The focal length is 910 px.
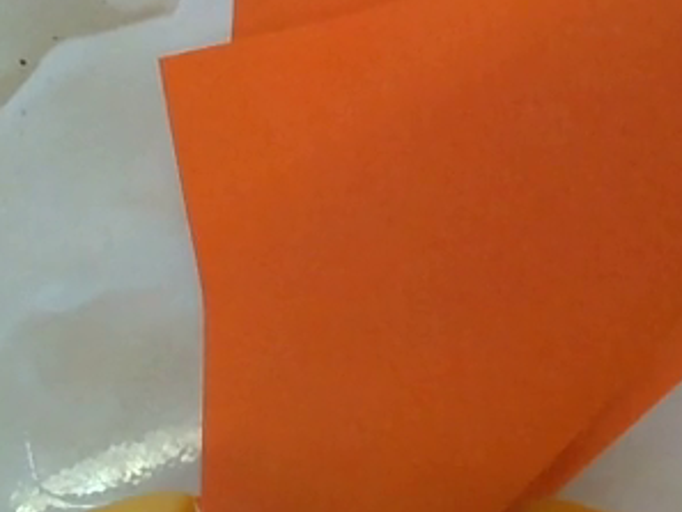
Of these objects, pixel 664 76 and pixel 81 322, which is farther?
pixel 81 322

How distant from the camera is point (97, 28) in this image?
0.392 ft

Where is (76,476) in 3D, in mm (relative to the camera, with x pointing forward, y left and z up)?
(118, 34, -28)

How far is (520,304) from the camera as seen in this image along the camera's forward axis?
101 millimetres

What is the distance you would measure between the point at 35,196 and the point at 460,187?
5.7 cm

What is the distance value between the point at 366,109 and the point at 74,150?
0.133 ft

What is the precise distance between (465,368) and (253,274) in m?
0.027

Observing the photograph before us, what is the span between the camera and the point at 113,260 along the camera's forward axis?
0.118 meters

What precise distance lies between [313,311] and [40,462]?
0.141 feet

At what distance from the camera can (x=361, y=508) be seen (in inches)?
4.03

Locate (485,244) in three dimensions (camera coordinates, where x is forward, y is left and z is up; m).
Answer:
(0.102, -0.016, 0.001)

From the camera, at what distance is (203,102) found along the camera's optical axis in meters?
0.115

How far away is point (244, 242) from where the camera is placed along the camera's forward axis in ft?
0.360

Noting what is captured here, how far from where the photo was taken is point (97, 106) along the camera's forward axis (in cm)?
11.9

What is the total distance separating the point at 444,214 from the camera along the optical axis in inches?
4.04

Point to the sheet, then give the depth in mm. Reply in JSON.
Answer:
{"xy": [501, 228], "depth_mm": 101}

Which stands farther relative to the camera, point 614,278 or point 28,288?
point 28,288
